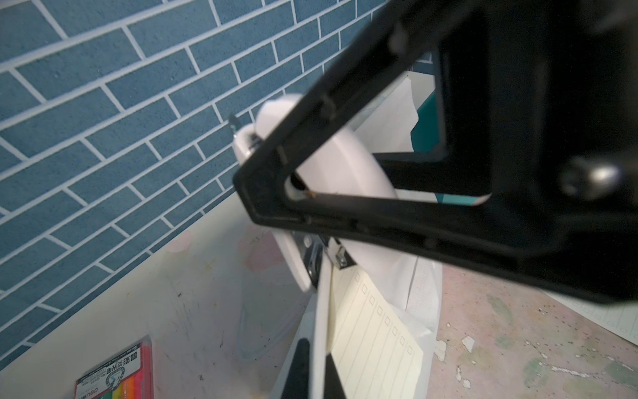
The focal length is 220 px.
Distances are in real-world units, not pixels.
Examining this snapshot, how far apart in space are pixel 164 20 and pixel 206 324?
0.404 metres

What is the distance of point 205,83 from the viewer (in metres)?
0.371

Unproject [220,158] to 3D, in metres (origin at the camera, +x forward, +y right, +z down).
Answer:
(0.456, -0.188, -0.105)

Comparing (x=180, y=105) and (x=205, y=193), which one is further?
(x=205, y=193)

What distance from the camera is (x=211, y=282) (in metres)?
0.382

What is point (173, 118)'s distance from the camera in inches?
14.15

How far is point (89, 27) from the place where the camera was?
0.839 ft

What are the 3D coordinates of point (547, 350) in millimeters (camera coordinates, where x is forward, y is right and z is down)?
(257, 273, 147)

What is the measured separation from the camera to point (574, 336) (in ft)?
0.855

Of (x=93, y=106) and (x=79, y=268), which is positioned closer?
(x=93, y=106)

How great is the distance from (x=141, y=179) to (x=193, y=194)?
0.094m

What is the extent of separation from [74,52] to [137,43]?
66mm

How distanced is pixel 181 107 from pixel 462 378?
0.523 m

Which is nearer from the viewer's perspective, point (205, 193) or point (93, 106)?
point (93, 106)

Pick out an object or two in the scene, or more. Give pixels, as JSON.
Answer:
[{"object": "lined receipt", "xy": [372, 345]}]

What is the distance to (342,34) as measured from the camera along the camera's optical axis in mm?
534

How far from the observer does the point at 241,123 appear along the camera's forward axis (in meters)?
0.453

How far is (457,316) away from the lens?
0.292m
